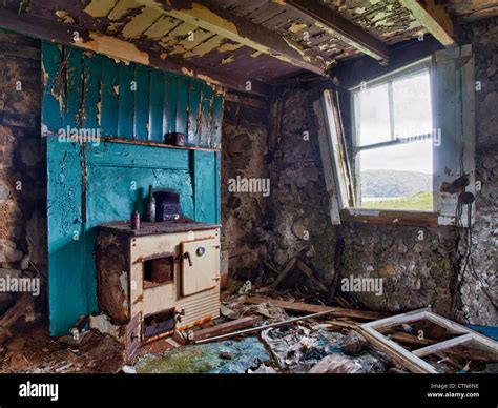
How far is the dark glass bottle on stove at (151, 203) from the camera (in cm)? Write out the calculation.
Opposite edges: (151, 185), (151, 222)
Physical span ≈ 39.1 cm
Span in pixels = 222 − 185 = 37 px
Focal length ≈ 290 px
Distance = focal length × physical span ÷ span in pixels = 290 × 39.1 ÷ 37 = 306.5 cm
